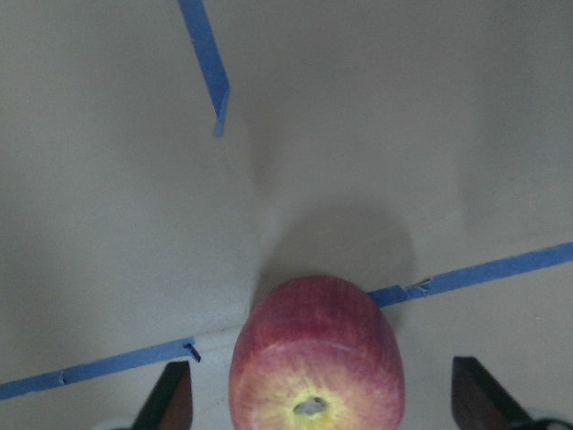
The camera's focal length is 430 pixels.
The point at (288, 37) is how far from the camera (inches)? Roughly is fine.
about 7 inches

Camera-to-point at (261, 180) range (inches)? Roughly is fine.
about 8 inches

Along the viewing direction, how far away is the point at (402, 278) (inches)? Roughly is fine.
about 8 inches

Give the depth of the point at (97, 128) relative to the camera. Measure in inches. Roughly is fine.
about 8 inches

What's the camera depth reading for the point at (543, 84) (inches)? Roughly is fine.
about 7 inches

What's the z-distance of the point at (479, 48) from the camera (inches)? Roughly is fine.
about 7 inches

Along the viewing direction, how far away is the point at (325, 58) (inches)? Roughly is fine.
about 7 inches

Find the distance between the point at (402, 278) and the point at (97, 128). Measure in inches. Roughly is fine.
about 6 inches

